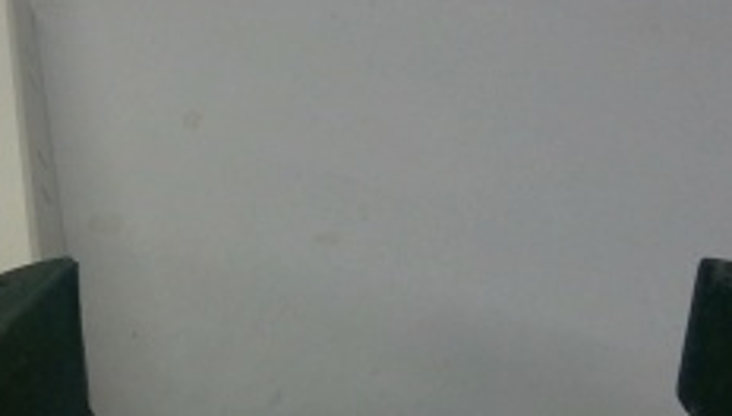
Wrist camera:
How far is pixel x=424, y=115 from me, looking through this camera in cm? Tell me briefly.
I'd say 20.9 centimeters.
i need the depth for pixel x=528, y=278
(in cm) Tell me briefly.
Somewhere near 17.4 centimeters.
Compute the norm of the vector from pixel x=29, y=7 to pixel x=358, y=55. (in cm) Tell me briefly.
roughly 11.0 centimeters
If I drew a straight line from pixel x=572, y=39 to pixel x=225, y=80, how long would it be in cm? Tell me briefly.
Best guess: 11.6 centimeters.
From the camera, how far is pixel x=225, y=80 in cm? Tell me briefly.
Roughly 21.3 centimeters.
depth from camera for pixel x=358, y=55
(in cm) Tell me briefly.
Roughly 22.5 centimeters.
